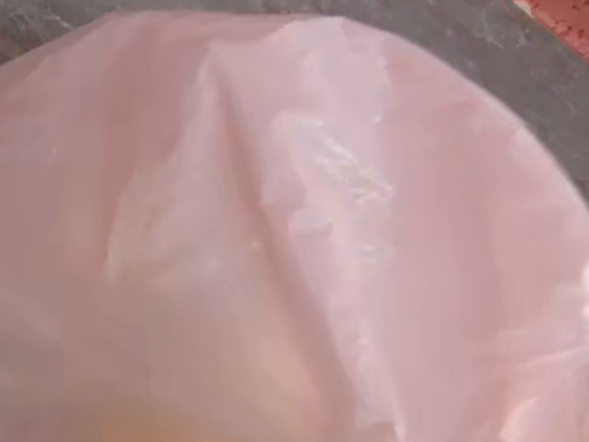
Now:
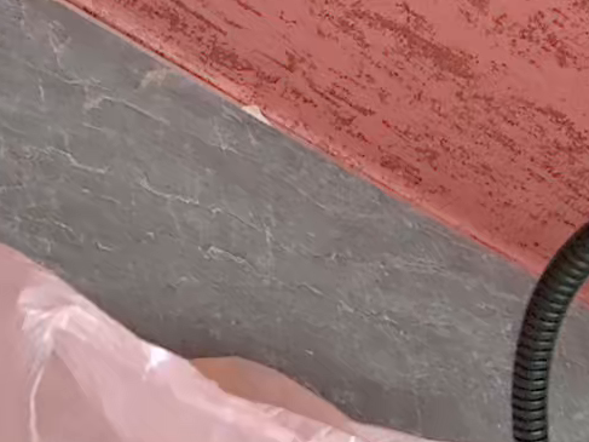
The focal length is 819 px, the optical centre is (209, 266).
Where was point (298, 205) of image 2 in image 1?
[563, 119]
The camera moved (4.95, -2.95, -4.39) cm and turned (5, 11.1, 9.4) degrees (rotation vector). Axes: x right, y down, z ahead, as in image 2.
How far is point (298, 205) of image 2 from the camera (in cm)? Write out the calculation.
Same point in image 1: (563, 119)
Lens distortion: small, but non-square pixels can throw off triangulation
Estimated depth ≈ 69.0 cm
